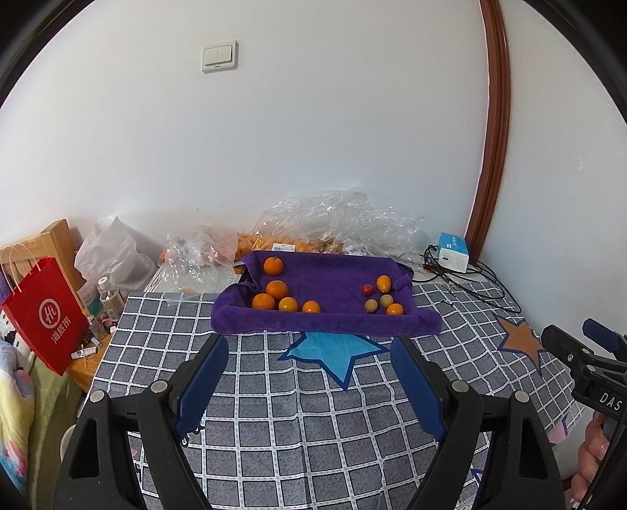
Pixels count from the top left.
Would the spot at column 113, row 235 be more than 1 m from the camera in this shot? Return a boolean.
false

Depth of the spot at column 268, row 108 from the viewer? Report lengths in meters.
~0.485 m

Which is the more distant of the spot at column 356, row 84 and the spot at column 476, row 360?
the spot at column 356, row 84

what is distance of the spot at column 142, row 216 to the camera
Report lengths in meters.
~0.587 m

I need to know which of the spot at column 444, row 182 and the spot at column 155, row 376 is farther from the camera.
the spot at column 444, row 182

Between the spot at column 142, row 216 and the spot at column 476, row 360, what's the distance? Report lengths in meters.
~0.898 m

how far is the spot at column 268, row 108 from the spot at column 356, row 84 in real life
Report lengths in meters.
~0.229 m

